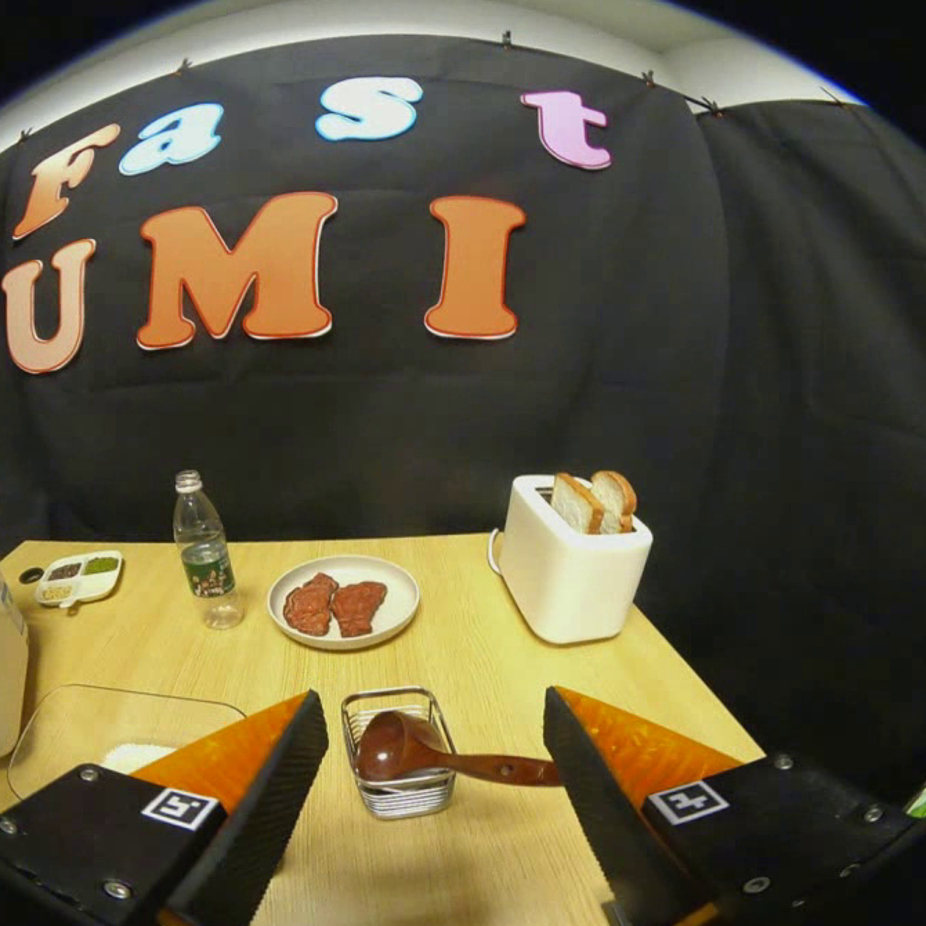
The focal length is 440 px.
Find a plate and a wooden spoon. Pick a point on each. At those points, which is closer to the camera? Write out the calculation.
Plate: pixel (348, 570), depth ≈ 63.4 cm
Wooden spoon: pixel (398, 745), depth ≈ 24.9 cm
Depths: 24.9 < 63.4
Closer: wooden spoon
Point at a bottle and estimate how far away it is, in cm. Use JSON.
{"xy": [201, 542], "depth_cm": 45.6}
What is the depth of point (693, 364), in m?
0.763
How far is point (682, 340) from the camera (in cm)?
74.3
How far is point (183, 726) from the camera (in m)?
0.338
